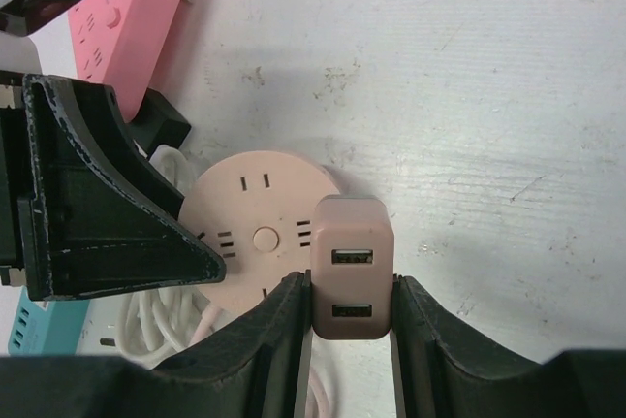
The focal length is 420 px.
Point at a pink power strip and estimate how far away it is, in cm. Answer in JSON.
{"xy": [121, 25], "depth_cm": 28.8}
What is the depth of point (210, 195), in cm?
22.9
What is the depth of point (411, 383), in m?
0.107
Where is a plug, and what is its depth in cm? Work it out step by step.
Location: (352, 232)
Endpoints: (311, 267), (392, 267)
Size in the image = 392 − 311 = 81 px
Real size ≈ 2.6 cm
Depth = focal length × real size ÷ size in the image = 420 × 2.6 ÷ 81 = 13.5 cm
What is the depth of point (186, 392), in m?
0.044
